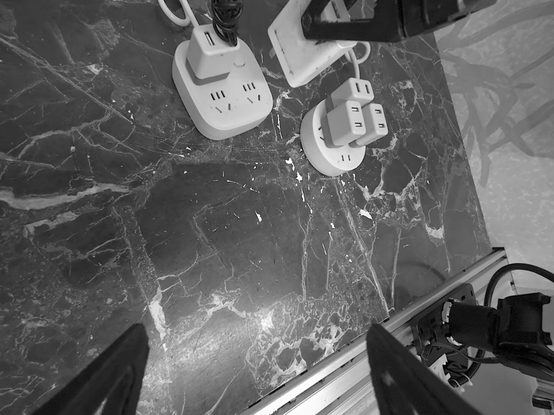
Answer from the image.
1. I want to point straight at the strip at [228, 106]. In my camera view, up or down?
up
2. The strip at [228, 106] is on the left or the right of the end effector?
left
